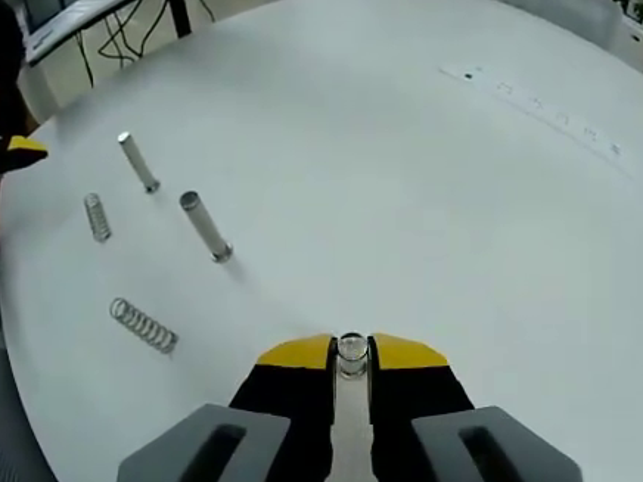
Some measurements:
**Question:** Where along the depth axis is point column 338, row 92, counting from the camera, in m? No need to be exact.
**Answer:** 0.31 m

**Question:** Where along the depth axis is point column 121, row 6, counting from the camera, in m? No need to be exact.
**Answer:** 0.28 m

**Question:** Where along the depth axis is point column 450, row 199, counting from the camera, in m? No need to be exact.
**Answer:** 0.22 m

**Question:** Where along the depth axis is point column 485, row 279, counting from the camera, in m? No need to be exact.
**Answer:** 0.18 m

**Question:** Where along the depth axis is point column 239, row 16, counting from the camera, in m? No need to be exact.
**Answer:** 0.52 m

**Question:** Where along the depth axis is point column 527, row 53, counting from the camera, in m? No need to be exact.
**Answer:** 0.38 m

